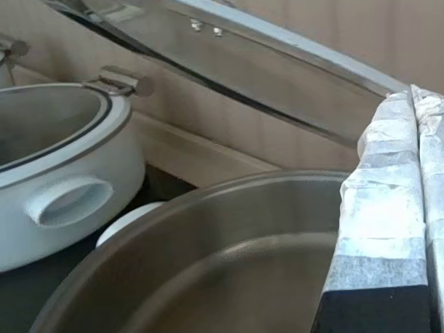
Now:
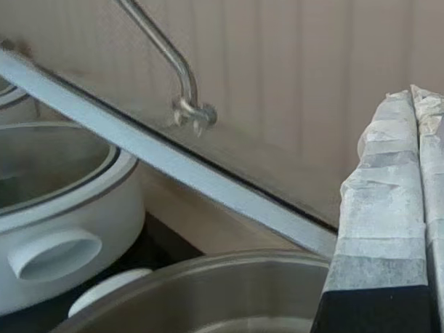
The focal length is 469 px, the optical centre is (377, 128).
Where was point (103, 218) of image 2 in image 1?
[109, 164]
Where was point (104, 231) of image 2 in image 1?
[111, 175]
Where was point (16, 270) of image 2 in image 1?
[34, 217]
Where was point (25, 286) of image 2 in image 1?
[45, 231]
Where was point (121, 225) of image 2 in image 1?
[126, 171]
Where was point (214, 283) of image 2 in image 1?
[235, 205]
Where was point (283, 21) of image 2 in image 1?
out of view
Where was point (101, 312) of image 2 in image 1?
[133, 237]
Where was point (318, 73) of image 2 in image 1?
out of view
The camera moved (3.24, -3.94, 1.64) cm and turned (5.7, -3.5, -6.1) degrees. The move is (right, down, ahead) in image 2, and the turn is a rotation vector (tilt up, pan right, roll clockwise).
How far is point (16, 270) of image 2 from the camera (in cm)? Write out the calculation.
Match in image 1: (34, 217)
Lens distortion: too large to triangulate
Depth by eye ≈ 45.6 cm
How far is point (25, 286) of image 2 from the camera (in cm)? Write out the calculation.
Match in image 1: (45, 231)
Lens distortion: too large to triangulate
Depth by eye ≈ 48.6 cm
